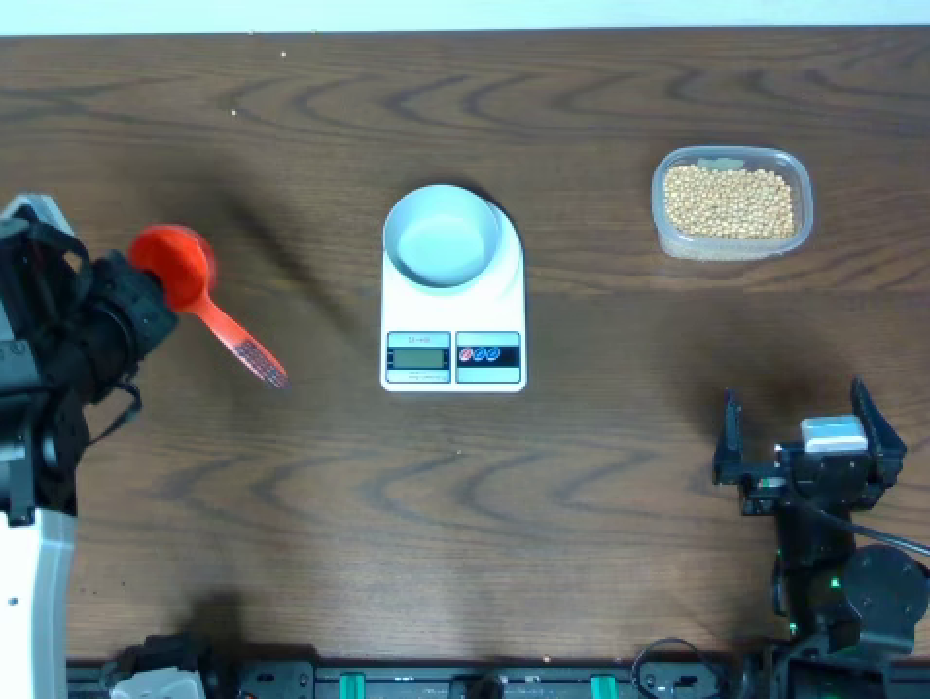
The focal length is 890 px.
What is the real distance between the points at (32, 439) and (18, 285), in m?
0.10
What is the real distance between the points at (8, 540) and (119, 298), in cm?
20.6
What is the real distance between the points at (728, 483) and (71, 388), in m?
0.53
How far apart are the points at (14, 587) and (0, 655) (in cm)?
3.1
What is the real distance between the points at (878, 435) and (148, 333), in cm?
55.4
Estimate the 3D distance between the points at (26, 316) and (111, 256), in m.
0.11
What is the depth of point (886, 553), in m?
0.59
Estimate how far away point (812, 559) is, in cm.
66.8
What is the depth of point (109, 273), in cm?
58.3
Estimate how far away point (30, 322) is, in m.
0.50
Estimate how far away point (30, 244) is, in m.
0.49
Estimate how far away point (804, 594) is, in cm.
66.3
